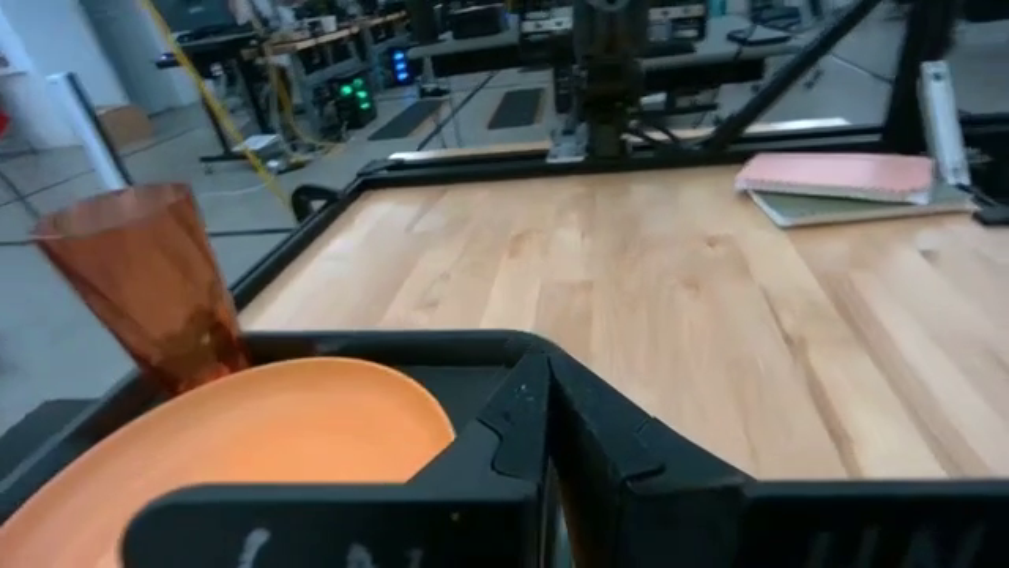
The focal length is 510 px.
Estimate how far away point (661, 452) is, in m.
0.062
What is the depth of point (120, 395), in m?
0.385
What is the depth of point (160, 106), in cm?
567.3
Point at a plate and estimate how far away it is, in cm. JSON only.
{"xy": [270, 434], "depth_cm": 36.3}
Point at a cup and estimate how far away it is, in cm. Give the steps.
Pixel: (150, 284)
Edges: (105, 193), (177, 391)
Span in the image = sqrt((177 - 105)**2 + (391 - 193)**2) = 211 px
True span ~ 14.7 cm
Distance = focal length * true span / span in the image = 510 * 14.7 / 211 = 35.5 cm
